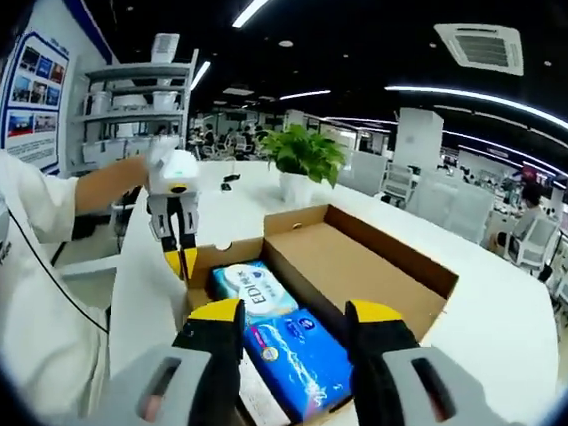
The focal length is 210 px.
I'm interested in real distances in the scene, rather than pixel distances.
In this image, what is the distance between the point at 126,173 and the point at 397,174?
11.235 ft

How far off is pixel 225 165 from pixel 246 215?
102.8cm

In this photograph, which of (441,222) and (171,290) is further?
(441,222)

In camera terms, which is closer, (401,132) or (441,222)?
(441,222)

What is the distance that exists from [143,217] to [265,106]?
543.2 centimetres

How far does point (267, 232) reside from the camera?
0.383 metres

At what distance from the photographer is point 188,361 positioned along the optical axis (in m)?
0.055

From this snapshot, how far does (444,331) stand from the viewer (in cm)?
26.3

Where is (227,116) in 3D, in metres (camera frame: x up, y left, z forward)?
(2.592, 1.534, 5.119)

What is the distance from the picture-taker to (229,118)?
514.8 cm

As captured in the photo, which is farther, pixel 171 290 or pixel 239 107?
pixel 239 107

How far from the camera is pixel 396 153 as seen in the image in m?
4.600

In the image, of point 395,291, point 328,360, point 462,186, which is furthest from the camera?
point 462,186

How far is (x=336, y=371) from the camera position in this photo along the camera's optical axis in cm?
17.2

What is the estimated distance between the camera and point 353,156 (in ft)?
6.502

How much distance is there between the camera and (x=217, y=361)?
60 millimetres

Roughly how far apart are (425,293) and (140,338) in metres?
0.424

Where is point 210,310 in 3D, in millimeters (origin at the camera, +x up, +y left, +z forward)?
(-47, 36, 90)

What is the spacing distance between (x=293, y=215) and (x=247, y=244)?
0.105 m

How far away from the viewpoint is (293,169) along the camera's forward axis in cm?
81.0

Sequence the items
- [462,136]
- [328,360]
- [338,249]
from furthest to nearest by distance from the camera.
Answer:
[462,136], [338,249], [328,360]

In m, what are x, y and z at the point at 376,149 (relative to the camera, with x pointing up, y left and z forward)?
(1.579, -2.311, 4.743)

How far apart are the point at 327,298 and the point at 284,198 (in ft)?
2.219
